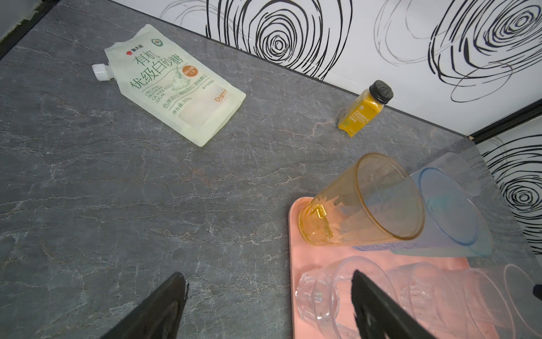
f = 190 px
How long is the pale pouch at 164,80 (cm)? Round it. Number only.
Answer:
21
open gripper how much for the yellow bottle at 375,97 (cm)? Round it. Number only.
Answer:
5
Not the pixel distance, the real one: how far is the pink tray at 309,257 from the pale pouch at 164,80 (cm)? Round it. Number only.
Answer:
34
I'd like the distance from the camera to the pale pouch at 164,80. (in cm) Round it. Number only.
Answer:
30
